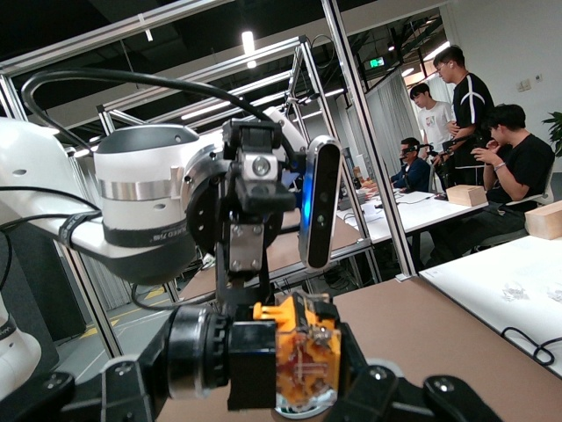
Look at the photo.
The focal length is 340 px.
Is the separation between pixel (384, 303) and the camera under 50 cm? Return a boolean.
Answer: False
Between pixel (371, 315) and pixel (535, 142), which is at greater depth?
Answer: Pixel (535, 142)
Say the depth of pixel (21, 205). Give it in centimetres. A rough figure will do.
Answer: Approx. 40 cm
